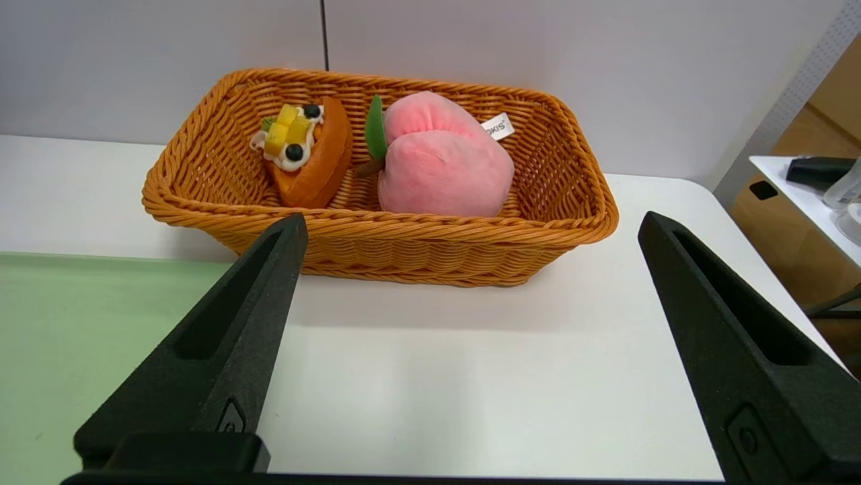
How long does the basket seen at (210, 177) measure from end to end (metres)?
Approximately 0.291 m.

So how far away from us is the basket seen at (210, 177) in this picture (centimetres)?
I'd estimate 31.2 cm.

